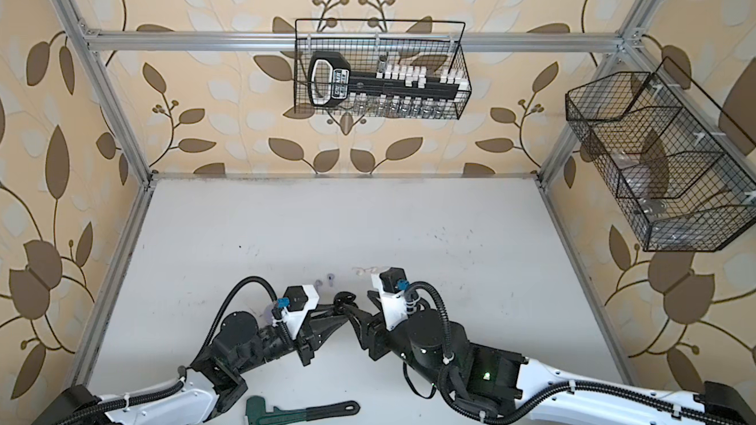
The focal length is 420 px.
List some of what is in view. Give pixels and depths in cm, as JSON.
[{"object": "side wire basket", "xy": [656, 151], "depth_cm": 81.6}, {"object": "green pipe wrench", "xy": [255, 417], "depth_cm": 80.1}]
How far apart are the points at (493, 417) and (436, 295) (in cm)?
18.2
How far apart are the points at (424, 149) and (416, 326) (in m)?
0.735
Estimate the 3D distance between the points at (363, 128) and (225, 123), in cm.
36.9
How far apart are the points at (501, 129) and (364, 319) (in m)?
0.748
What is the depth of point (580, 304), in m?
0.978
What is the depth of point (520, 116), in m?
1.106
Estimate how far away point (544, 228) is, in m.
1.109
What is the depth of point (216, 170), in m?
1.247
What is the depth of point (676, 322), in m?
0.816
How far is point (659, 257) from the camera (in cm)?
86.9
